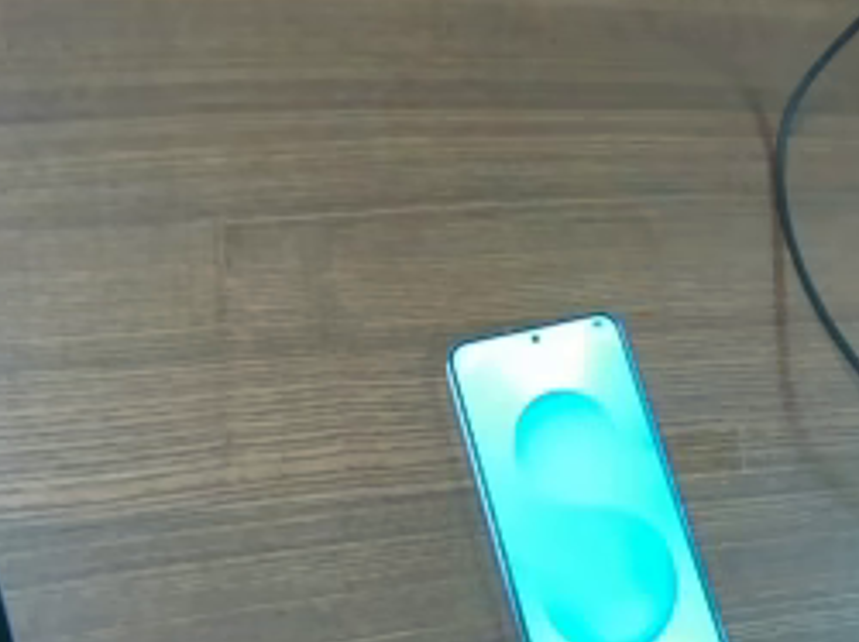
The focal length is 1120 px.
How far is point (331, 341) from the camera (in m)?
0.40
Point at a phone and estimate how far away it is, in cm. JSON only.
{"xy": [620, 633], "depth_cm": 38.4}
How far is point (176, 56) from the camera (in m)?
0.43
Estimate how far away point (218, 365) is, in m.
0.39
